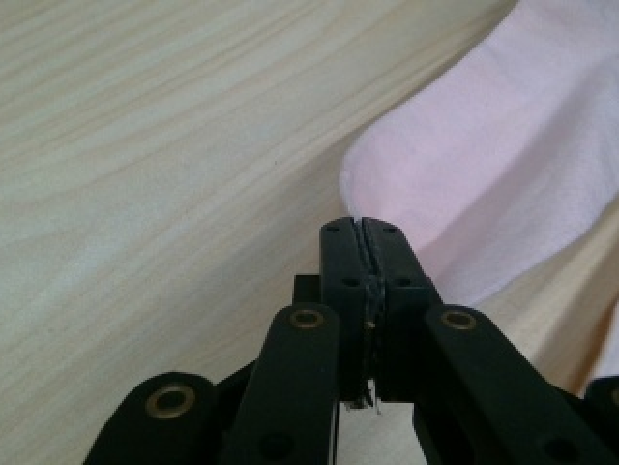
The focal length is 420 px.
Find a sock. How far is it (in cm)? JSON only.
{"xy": [579, 101], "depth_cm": 16.2}
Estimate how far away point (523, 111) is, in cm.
16.4
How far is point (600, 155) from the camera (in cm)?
15.1
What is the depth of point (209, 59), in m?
0.161
